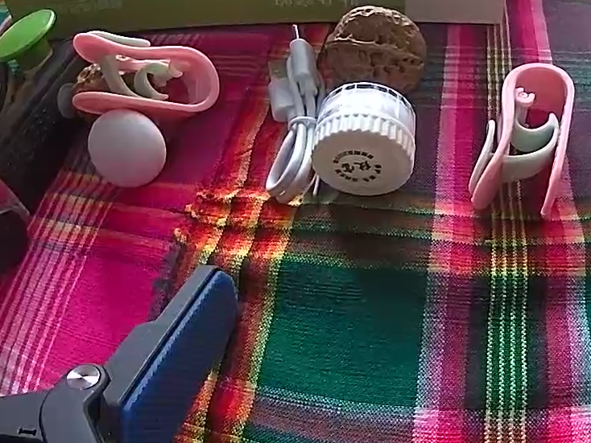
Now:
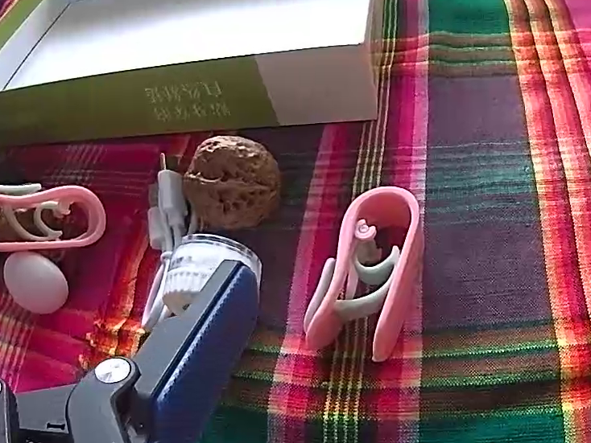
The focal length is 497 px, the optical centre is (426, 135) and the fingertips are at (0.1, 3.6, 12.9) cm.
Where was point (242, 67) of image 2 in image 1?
out of view
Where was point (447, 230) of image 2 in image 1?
[583, 116]
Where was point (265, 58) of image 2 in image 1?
out of view
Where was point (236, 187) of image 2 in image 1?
[390, 51]
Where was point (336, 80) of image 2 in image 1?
out of view
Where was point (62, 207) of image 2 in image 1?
[172, 69]
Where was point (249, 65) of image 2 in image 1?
out of view
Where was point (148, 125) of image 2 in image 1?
[259, 13]
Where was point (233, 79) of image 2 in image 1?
out of view
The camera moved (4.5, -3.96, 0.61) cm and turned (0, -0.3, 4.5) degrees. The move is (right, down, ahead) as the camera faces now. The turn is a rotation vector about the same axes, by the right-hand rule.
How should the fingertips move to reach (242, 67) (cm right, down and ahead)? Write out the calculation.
In image 1: out of view, so can't triangulate
Depth: about 15.9 cm
Right of the camera: about -6.2 cm
Down from the camera: about -2.3 cm
From the fingertips = (right, down, depth) - fingertips = (-6.2, -2.3, 15.9) - (0.1, 3.6, 12.9) = (-6.3, -5.9, 3.0) cm
Between the fingers? no
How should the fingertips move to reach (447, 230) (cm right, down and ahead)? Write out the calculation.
In image 1: (583, 116)
Lens distortion: small
With the camera's turn undone = (583, 116) rotated by (0, 0.3, -4.5) degrees = (584, 104)
Parallax in x = 584 - 447 = 137 px
Pixels from centre = 584 - 426 = 158 px
Depth = (focal length * move right - pixels from centre * move ahead) / parallax = (497 * 4.5 - 158 * 0.61) / 137 = (2236.5 - 96.38) / 137 = 2140.12 / 137 = 15.6 cm
Right of the camera = (x - centre x) * depth / focal length = (447 - 426) * 15.6 / 497 = 0.7 cm
Down from the camera = (y - centre y) * depth / focal length = (230 - 135) * 15.6 / 497 = 3.0 cm
From the fingertips = (right, down, depth) - fingertips = (0.7, 3.0, 15.6) - (0.1, 3.6, 12.9) = (0.6, -0.6, 2.7) cm
Between the fingers? no
